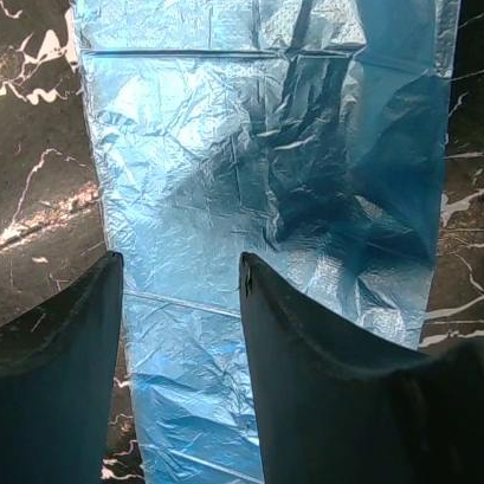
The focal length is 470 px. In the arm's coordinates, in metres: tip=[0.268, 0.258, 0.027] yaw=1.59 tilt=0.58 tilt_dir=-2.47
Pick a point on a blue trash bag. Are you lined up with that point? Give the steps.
Blue trash bag: pixel (269, 55)
Where the gripper would land: (204, 238)
Gap right in the picture ≈ 0.020 m
Gap up in the picture ≈ 0.064 m
Picture right, in the arm's axes = (cos(yaw), sin(yaw)) = (cos(1.59), sin(1.59)) = (-0.019, 1.000)
Picture up, in the arm's axes = (-sin(yaw), cos(yaw)) = (-1.000, -0.019)
Move = gap right · picture right + gap up · picture up = 0.020 · (-0.019, 1.000) + 0.064 · (-1.000, -0.019) = (-0.064, 0.019) m
Goal = tip + move = (0.268, 0.258) + (-0.064, 0.019) = (0.204, 0.277) m
Distance to move = √((-0.064)² + 0.019²) = 0.067 m
Lined up (within 0.02 m)? 0.067 ≥ 0.02, so no
